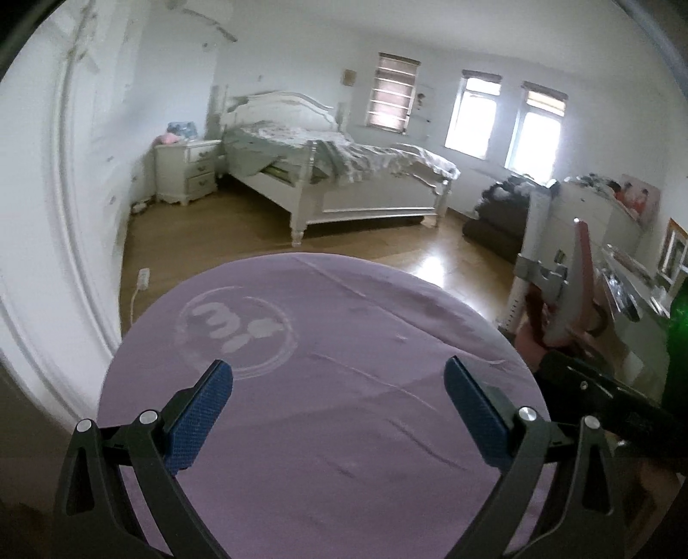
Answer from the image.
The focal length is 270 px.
How distant is the round purple cushioned seat at (327, 408) from the purple cushion at (327, 387) in cm?
=> 2.7 cm.
Is the white nightstand at (187, 172) farther from the camera than the round purple cushioned seat at (327, 408), or is it the other way around?
=> The white nightstand.
Could you estimate how far the white bed at (335, 176) is from the camera in cm?
=> 161.2 cm.
Let me know the depth of the glossy wooden floor at (206, 232). I need it in cm.
=> 175.3 cm.
How far is the drawn blind at (394, 92) from me, looking through this camera in cm?
=> 336.9 cm.
At what distance from the camera does the purple cushion at (327, 387) appear in cm?
=> 26.8 cm.
which one is more distant the surface at (196, 226) or the surface at (359, 296)
=> The surface at (196, 226).
